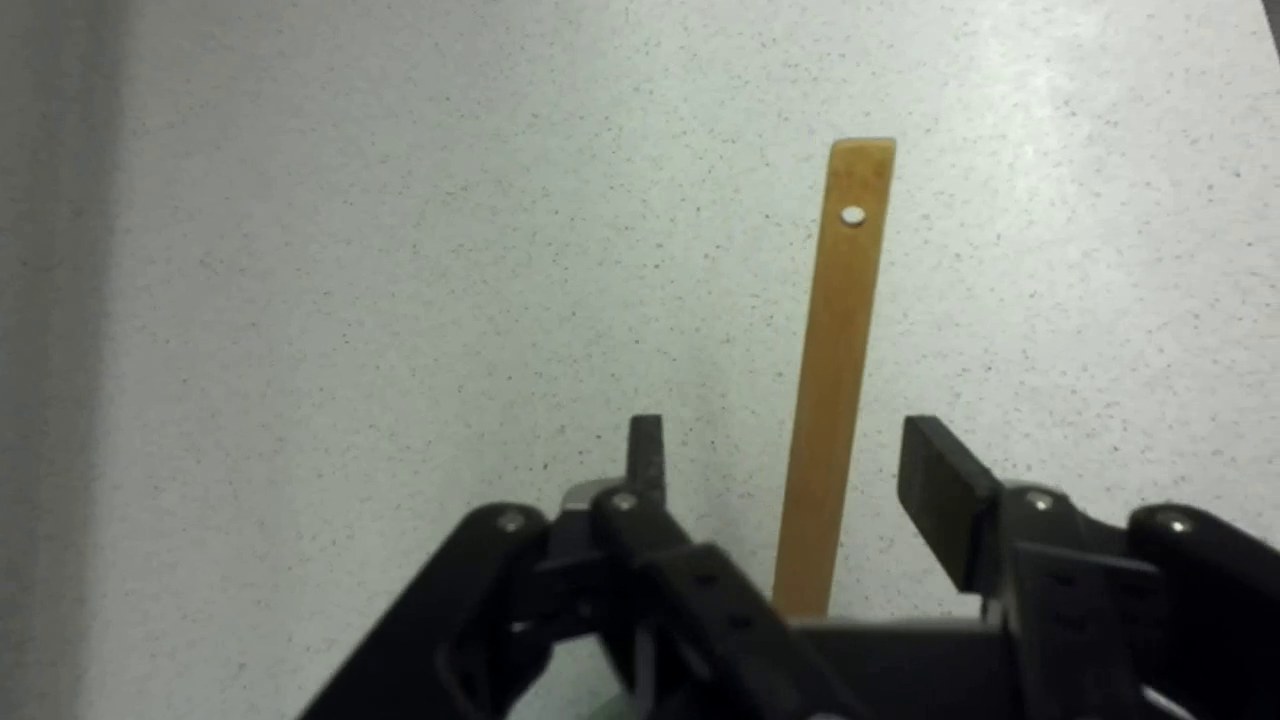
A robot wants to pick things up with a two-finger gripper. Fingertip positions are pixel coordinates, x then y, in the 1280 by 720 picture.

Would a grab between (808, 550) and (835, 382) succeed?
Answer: No

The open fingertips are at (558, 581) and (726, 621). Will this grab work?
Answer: No

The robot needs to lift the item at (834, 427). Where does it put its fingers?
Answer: [[761, 390], [908, 416]]

